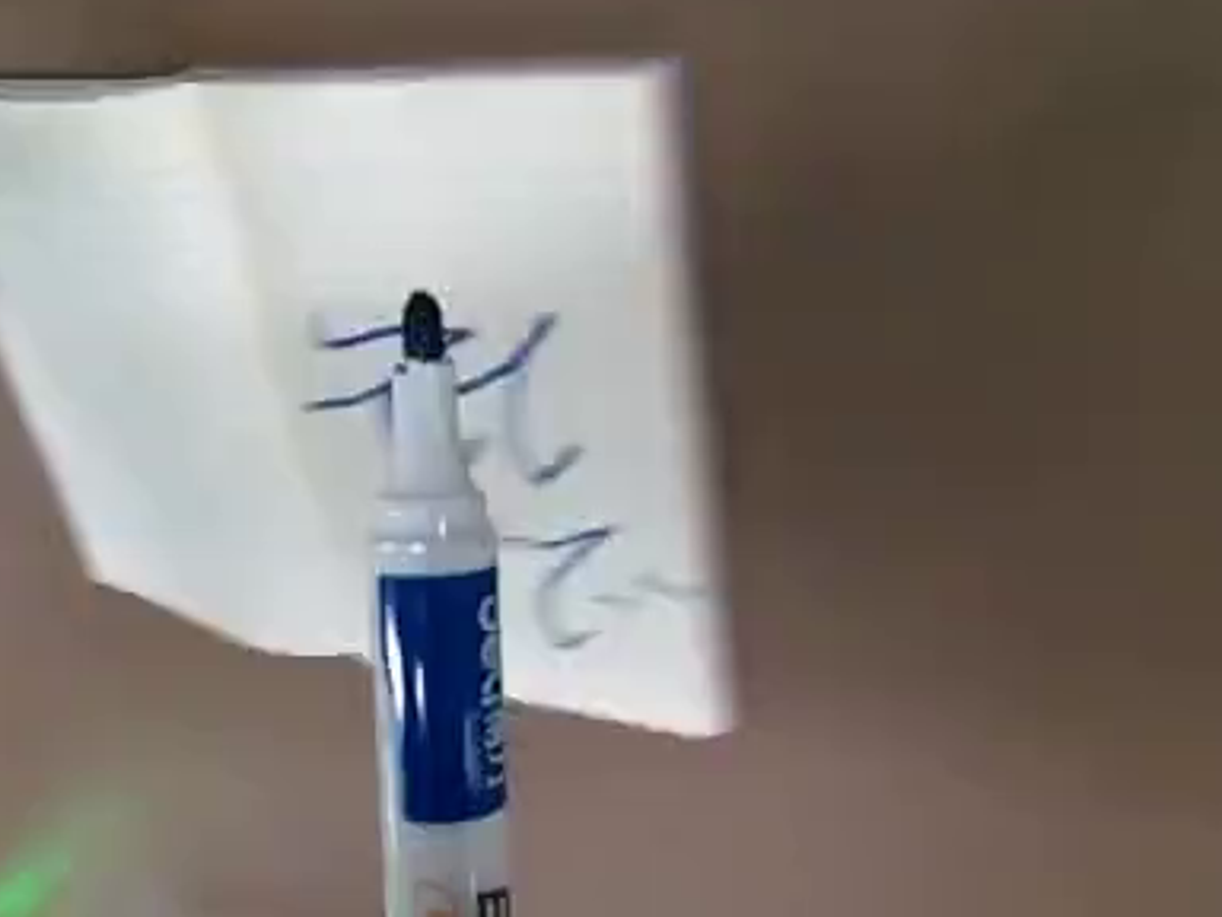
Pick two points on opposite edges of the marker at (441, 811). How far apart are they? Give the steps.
Actual span ≈ 1.3 cm
Endpoints: (384, 814), (505, 809)
Span in the image = √((505 − 384)² + (814 − 809)²) = 121 px
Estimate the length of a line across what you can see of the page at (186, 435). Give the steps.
Actual span ≈ 21.6 cm
Endpoints: (34, 86), (280, 652)
Span in the image = √((280 − 34)² + (652 − 86)²) = 617 px
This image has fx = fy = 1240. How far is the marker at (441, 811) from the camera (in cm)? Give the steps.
Depth = focal length × actual span / span in the image = 1240 × 1.3 / 121 = 13.3 cm
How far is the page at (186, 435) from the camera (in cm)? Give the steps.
Depth = focal length × actual span / span in the image = 1240 × 21.6 / 617 = 43.4 cm
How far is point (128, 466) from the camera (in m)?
0.47
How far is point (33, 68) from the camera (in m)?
0.38
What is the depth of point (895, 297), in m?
0.29
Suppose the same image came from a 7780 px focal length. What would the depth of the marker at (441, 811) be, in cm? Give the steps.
Depth = focal length × actual span / span in the image = 7780 × 1.3 / 121 = 83.6 cm
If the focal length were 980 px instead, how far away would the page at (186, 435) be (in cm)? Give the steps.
Depth = focal length × actual span / span in the image = 980 × 21.6 / 617 = 34.3 cm
